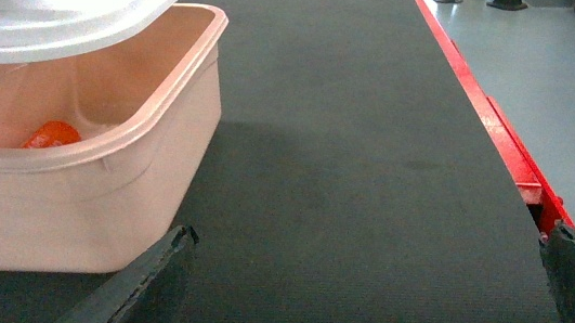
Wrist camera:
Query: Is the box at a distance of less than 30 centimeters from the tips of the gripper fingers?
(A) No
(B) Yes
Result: B
